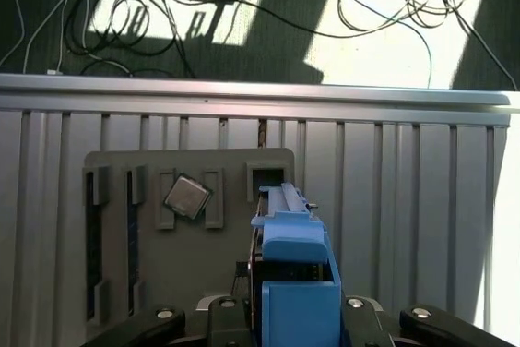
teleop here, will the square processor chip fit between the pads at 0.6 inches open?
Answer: no
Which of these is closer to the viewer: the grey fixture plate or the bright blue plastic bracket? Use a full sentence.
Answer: Weighing the grey fixture plate against the bright blue plastic bracket for camera distance, the nearer is the bright blue plastic bracket.
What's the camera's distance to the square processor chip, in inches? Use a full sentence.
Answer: The square processor chip has a depth from the camera of 13.6 inches.
